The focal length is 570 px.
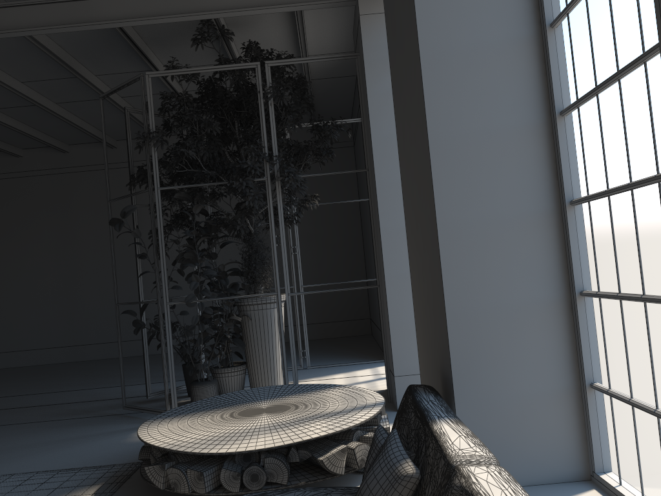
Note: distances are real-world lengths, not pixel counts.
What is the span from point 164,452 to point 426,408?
2000 mm

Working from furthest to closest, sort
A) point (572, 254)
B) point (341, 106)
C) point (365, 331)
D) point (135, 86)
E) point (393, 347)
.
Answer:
point (365, 331), point (341, 106), point (135, 86), point (393, 347), point (572, 254)

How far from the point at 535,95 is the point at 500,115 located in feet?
0.57

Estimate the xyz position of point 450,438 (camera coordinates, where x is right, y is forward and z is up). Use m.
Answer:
(0.38, 1.81, -0.60)

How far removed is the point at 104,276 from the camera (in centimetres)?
1138

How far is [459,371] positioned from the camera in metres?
2.42

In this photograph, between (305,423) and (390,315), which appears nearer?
(305,423)

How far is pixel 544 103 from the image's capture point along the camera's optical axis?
2464 millimetres

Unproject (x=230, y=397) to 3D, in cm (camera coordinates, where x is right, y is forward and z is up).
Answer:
(-79, 456, -119)

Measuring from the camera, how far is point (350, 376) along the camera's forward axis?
699 centimetres

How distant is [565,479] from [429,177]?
54.9 inches

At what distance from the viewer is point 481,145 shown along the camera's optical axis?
2.46 metres

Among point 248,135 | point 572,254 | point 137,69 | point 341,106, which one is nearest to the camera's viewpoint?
point 572,254

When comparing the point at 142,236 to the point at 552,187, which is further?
the point at 142,236

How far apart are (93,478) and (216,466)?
1.33 metres

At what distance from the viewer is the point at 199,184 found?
18.3 ft

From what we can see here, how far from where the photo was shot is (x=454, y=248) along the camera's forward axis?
96.0 inches

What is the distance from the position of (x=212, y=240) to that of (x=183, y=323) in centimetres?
515

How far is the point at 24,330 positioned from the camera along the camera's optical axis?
37.2 ft

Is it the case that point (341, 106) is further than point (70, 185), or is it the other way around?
point (70, 185)

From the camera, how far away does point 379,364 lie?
25.2ft

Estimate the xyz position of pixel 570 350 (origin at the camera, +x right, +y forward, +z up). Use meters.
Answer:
(1.01, 2.42, -0.43)

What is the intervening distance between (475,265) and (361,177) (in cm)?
789
